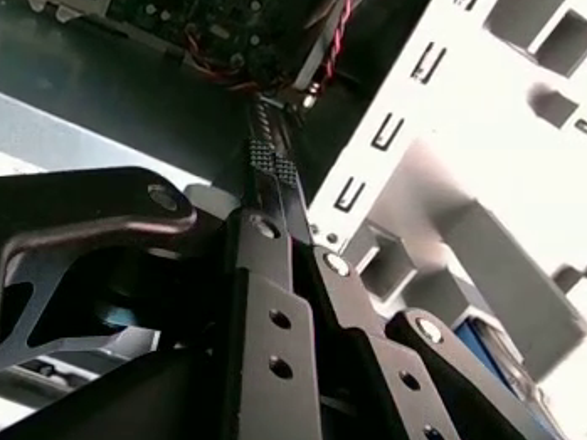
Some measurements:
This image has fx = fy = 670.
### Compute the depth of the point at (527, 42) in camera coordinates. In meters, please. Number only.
0.330

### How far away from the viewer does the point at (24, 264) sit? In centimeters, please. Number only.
8.6

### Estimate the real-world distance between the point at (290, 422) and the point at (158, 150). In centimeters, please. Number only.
15.5

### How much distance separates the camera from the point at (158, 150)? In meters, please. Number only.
0.216

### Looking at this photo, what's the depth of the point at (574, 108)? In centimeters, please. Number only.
36.1

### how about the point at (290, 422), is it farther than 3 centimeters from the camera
Yes.

